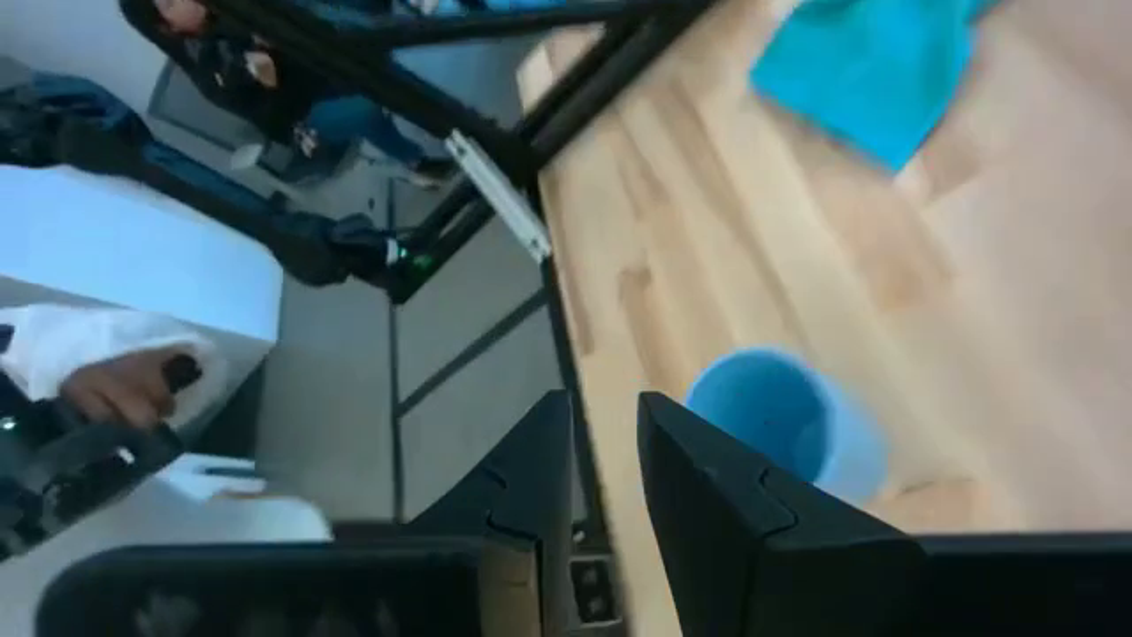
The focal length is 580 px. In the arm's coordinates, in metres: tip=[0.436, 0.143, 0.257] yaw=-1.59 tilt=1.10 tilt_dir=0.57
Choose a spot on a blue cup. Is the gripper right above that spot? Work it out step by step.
Blue cup: at (777, 416)
Spot straight below the gripper: (998, 529)
Gap right in the image ≈ -0.075 m
Gap up in the image ≈ 0.063 m
Image right, in the arm's axes = (cos(yaw), sin(yaw)) = (cos(-1.59), sin(-1.59)) = (-0.019, -1.000)
Image up, in the arm's axes = (-sin(yaw), cos(yaw)) = (1.000, -0.019)
Move = gap right * image right + gap up * image up = -0.075 * (-0.019, -1.000) + 0.063 * (1.000, -0.019) = (0.064, 0.074) m
Target = tip + move = (0.436, 0.143) + (0.064, 0.074) = (0.500, 0.217) m
Distance to move = sqrt(0.064^2 + 0.074^2) = 0.098 m
Lined up (within 0.02 m)? 0.098 >= 0.02, so no
